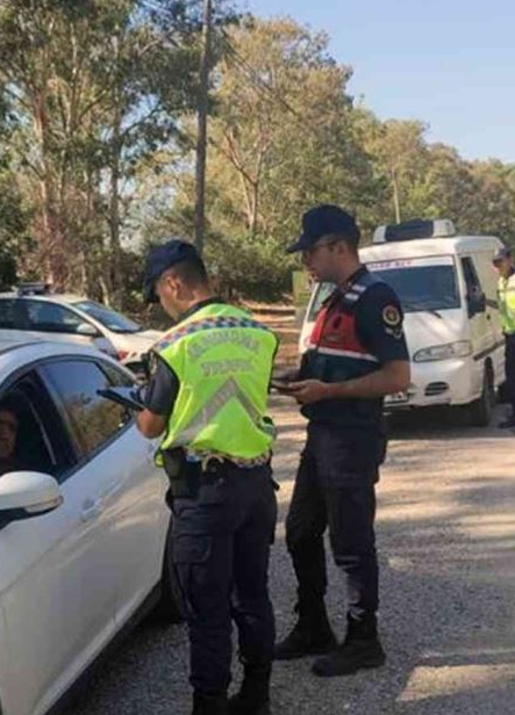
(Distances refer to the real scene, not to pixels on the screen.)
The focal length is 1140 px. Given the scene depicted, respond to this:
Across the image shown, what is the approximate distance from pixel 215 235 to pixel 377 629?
46.5 meters

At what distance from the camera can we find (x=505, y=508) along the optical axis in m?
8.03

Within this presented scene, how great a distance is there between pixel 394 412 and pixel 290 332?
18530 millimetres

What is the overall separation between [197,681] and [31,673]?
2.14 ft

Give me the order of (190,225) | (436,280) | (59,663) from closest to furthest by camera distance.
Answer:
1. (59,663)
2. (436,280)
3. (190,225)

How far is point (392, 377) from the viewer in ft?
15.3

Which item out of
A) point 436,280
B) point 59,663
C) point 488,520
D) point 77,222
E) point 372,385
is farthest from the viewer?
point 77,222

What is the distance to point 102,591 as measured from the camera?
435cm

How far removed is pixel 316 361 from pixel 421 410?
8816 mm

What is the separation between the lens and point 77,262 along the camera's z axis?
3382 cm

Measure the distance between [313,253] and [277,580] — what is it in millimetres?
2335

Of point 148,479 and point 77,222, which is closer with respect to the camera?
point 148,479

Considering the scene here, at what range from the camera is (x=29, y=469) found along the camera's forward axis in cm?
415

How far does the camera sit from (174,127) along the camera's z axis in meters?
34.9

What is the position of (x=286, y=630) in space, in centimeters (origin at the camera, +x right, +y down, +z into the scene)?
(14, 133, 546)

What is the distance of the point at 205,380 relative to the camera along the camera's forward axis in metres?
4.02

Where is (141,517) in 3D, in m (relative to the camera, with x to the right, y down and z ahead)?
(-0.51, 0.71, 4.98)

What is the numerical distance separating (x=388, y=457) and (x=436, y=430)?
1.89 m

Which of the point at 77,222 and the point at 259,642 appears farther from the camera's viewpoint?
the point at 77,222

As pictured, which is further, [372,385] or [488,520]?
[488,520]

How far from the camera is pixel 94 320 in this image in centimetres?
1656

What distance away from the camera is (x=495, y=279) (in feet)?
46.4

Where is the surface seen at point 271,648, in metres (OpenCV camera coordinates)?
(0.05, 1.11, 4.28)
